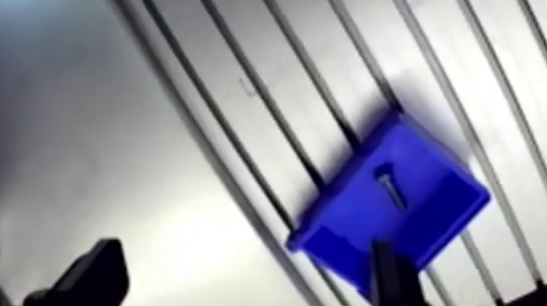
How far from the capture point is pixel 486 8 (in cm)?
40.7

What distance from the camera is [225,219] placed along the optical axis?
0.51 metres

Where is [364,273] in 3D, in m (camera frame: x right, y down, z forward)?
(0.089, 0.119, 0.488)

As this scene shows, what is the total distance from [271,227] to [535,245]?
0.28 meters

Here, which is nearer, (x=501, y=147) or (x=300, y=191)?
(x=501, y=147)

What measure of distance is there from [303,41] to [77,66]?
23.2cm

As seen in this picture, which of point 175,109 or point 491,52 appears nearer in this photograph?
point 491,52

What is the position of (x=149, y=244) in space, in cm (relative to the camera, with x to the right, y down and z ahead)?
(-13.7, 9.8, 53.9)

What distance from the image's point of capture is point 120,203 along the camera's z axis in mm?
531

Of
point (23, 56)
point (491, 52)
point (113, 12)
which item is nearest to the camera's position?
point (491, 52)

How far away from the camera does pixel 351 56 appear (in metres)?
0.45

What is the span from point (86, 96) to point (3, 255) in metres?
0.27

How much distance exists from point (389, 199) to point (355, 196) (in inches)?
1.32

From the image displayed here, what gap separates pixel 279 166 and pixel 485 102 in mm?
204

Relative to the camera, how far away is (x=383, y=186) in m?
0.47

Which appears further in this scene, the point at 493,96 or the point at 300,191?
the point at 300,191

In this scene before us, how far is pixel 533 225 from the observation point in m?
0.46

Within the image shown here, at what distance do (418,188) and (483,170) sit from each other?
0.07 metres

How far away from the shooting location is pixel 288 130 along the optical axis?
1.601ft

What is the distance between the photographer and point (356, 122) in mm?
466

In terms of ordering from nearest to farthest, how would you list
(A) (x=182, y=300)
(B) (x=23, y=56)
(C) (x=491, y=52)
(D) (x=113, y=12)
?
(C) (x=491, y=52) → (D) (x=113, y=12) → (B) (x=23, y=56) → (A) (x=182, y=300)

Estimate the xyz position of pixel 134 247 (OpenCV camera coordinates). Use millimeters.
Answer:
(-155, 102, 544)

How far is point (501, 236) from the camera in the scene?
18.59 inches
